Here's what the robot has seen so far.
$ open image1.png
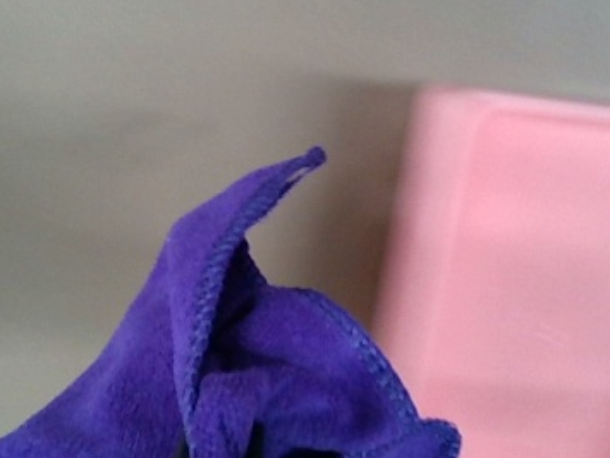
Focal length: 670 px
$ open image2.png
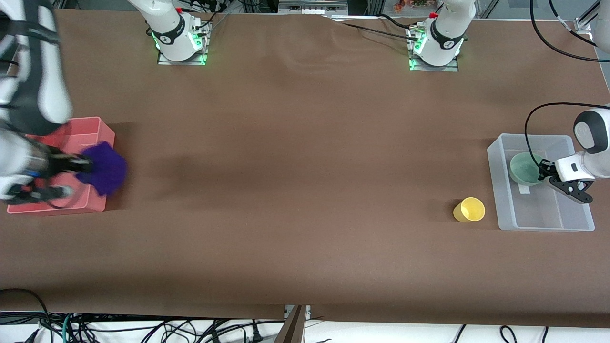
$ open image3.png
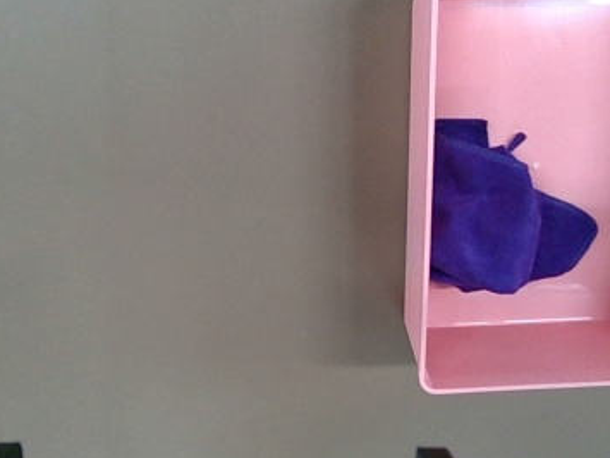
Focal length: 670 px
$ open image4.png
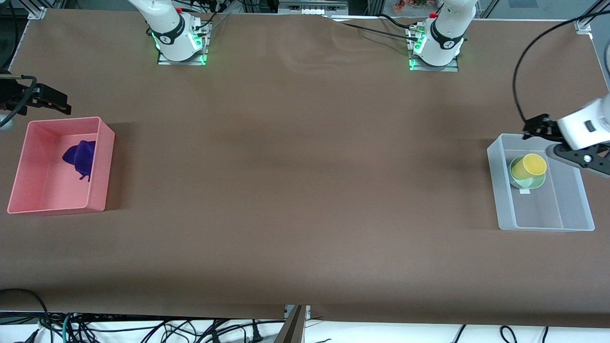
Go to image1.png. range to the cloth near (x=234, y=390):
15.4 centimeters
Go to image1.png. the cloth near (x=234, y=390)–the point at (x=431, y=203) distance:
27.6 centimeters
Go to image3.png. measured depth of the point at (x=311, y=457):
66.6 centimeters
